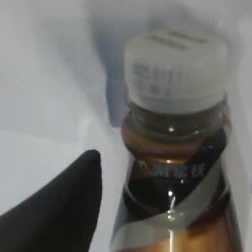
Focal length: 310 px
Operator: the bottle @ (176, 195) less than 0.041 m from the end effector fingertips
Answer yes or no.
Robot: yes
